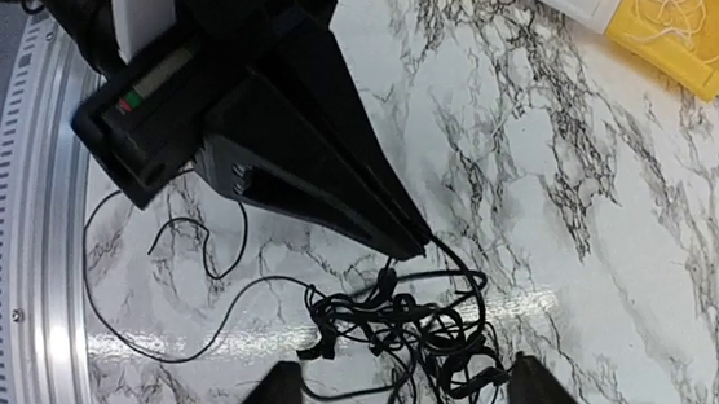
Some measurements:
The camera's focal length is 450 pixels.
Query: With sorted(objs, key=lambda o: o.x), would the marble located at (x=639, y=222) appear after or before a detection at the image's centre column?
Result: after
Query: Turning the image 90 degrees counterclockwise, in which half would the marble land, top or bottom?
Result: top
